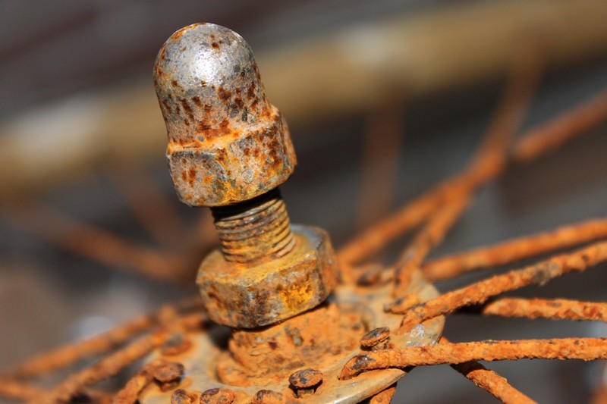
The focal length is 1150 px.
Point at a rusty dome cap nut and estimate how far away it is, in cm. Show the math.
Pixel: (219, 119)
Endpoints: (190, 25), (245, 199)
Size in the image = √((245 - 190)² + (199 - 25)²) = 182 px
Real size ≈ 2.1 cm
Depth = focal length · real size / size in the image = 1150 · 2.1 / 182 = 13.3 cm
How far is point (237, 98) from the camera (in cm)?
13.0
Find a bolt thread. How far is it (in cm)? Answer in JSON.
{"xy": [254, 229], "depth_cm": 14.0}
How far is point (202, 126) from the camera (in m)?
0.13
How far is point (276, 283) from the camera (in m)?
0.14
